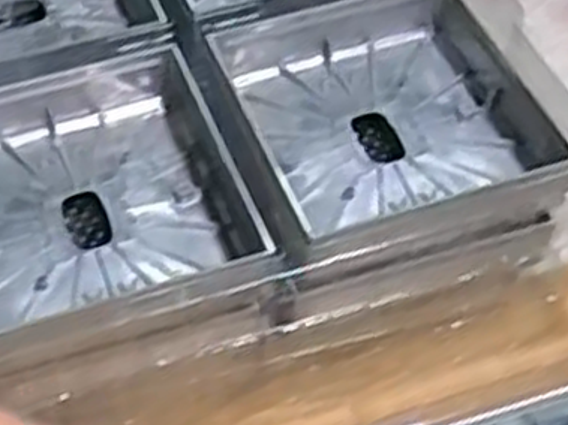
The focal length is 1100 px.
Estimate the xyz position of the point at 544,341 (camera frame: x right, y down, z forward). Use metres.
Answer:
(0.133, 0.066, 0.578)

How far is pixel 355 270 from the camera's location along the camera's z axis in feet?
1.638

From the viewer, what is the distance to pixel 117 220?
502mm

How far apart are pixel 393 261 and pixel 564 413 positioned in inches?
4.53

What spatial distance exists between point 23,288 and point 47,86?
0.353 ft

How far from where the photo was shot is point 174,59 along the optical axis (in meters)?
0.547

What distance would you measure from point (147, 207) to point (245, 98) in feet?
0.299

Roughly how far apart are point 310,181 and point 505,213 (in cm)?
9.1

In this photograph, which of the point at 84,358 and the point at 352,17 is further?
the point at 352,17

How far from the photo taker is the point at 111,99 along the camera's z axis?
0.545m

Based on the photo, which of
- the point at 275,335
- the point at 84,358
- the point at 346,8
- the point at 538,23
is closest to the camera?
the point at 84,358

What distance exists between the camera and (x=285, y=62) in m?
0.574

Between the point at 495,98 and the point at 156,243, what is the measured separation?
0.622ft

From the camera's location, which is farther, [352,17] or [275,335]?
[352,17]

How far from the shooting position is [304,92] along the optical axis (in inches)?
22.38

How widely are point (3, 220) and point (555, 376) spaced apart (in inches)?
10.48

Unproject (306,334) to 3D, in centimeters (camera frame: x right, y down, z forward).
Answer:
(1.0, 5.7, 51.7)

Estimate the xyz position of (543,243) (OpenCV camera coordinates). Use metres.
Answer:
(0.122, 0.014, 0.532)

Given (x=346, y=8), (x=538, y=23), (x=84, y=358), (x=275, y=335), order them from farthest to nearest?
1. (x=538, y=23)
2. (x=346, y=8)
3. (x=275, y=335)
4. (x=84, y=358)

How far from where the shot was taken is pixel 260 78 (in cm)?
57.2

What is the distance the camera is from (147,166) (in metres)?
0.522

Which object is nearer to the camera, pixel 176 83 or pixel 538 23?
pixel 176 83

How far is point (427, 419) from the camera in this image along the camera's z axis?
0.502 meters
